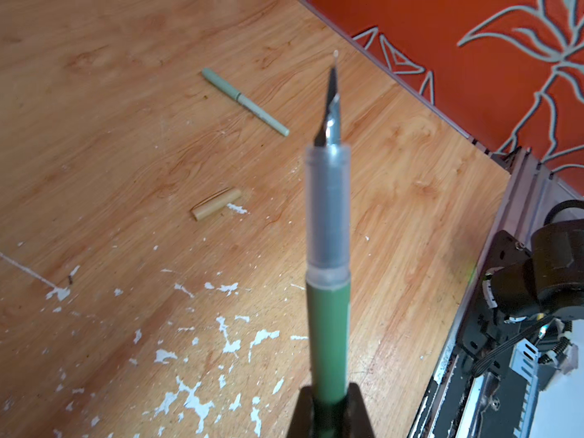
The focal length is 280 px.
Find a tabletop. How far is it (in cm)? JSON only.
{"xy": [49, 130], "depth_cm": 30.3}
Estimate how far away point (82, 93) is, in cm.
33.0
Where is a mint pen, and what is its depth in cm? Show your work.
Location: (246, 101)
Edge pixels: (202, 70), (288, 133)
Size in pixels = sqrt((288 - 202)^2 + (133 - 70)^2) = 107 px
Physical size: about 14.5 cm
Distance = focal length * physical size / size in pixels = 280 * 14.5 / 107 = 37.9 cm
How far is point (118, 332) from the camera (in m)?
0.254
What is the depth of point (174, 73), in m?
0.379
